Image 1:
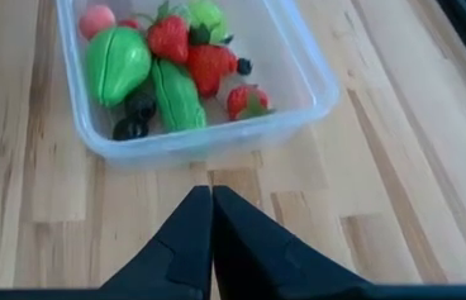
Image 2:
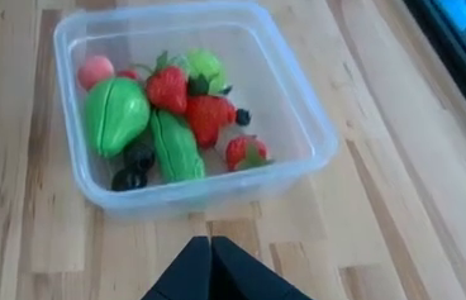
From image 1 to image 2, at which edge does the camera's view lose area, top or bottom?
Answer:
bottom
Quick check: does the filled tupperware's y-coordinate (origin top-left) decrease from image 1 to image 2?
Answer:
no
